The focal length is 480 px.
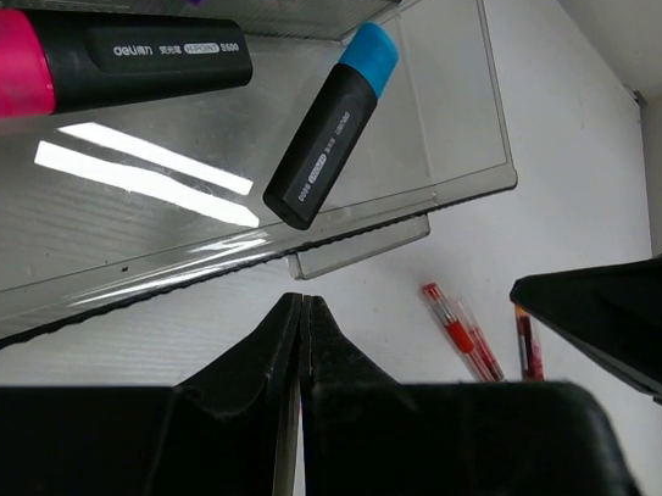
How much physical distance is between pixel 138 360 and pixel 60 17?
0.133 m

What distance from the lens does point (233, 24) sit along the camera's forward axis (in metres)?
0.163

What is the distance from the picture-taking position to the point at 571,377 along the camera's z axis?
0.484 meters

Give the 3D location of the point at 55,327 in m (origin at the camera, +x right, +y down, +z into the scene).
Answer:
(-0.106, 0.030, 0.179)

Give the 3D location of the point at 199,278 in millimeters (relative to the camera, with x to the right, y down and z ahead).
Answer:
(-62, 14, 223)

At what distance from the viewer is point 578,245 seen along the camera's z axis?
0.544m

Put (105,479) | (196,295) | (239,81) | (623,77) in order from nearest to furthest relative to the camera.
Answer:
(105,479)
(239,81)
(196,295)
(623,77)

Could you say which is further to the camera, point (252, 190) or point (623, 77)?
point (623, 77)

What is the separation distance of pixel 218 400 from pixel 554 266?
0.486m

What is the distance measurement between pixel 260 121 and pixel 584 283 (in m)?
0.182

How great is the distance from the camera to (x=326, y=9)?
252 mm

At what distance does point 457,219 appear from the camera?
379mm

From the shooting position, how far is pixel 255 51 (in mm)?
262

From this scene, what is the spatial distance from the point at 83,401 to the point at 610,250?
694mm

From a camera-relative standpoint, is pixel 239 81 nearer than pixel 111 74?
No

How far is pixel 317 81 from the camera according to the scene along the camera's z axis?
0.293 meters

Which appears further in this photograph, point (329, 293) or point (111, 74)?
point (329, 293)

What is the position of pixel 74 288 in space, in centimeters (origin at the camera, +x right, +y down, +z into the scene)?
(-10.2, 1.6, 18.6)

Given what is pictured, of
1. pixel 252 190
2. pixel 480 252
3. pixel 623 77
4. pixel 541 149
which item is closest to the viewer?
pixel 252 190

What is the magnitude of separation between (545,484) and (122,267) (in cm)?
19.8

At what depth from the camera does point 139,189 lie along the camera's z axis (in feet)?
0.684

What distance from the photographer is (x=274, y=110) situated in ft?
0.876

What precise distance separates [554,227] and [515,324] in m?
0.142
